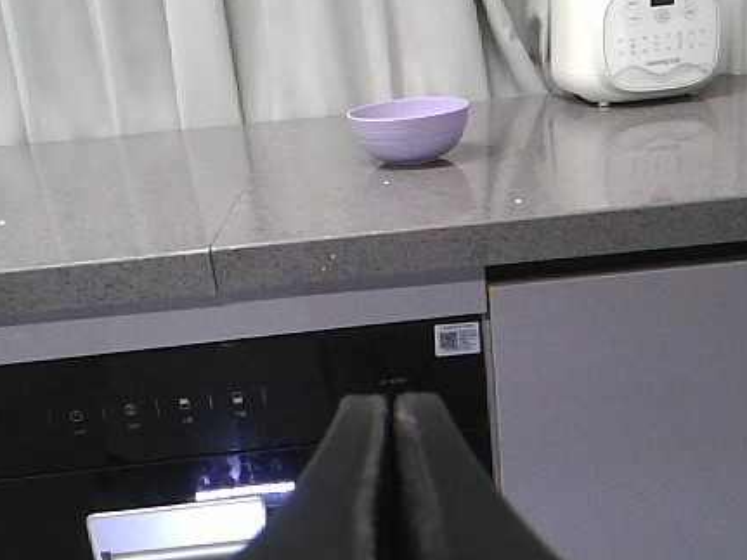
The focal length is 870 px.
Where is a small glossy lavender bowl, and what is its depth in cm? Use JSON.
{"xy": [415, 130], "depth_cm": 89.3}
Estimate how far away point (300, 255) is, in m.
0.72
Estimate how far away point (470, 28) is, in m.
1.31
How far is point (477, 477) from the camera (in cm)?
9.5
